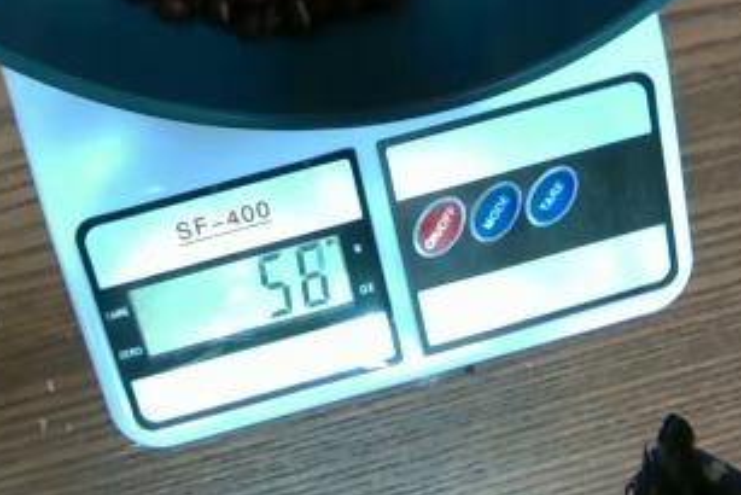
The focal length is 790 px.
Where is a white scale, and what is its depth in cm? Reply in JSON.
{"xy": [305, 269], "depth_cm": 19.0}
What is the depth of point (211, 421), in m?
0.20
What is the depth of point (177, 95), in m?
0.11
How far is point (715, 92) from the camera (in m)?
0.21
